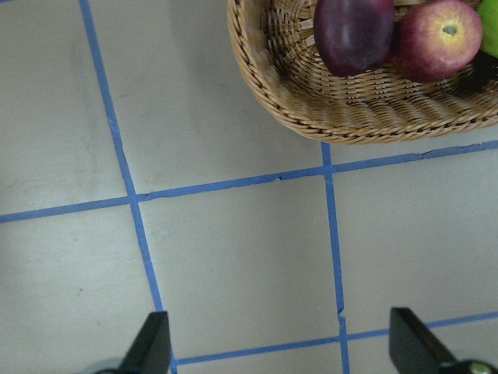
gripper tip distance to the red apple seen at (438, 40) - 285 millimetres.
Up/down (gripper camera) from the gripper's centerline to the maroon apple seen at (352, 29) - Up.
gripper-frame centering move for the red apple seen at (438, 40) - 152 millimetres to the right, 167 millimetres up.
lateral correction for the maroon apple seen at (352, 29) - Right.
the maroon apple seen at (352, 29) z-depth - 318 millimetres.
